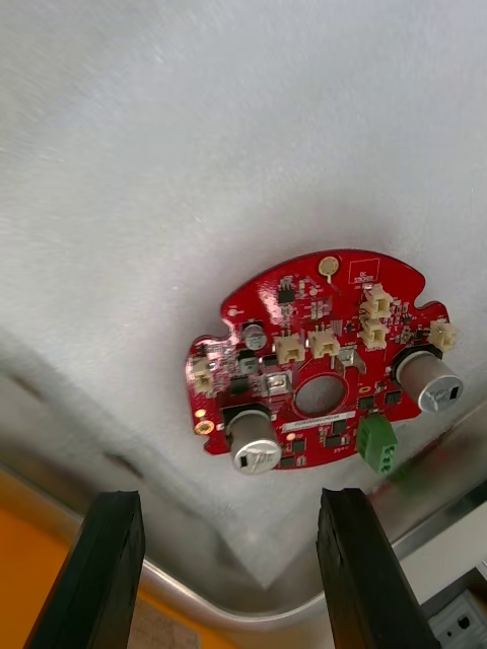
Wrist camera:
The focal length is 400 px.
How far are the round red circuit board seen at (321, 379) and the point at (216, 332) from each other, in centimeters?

My estimate is 4.0 centimeters.

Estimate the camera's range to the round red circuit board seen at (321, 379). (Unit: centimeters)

13.7 centimeters, roughly.

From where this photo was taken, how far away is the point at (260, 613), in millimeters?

The camera is 157 millimeters from the point at (260, 613).

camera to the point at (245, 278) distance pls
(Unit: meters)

Roughly 0.130 meters.

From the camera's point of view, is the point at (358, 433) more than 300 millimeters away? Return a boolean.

false

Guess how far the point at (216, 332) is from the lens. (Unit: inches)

5.3 inches from the camera.

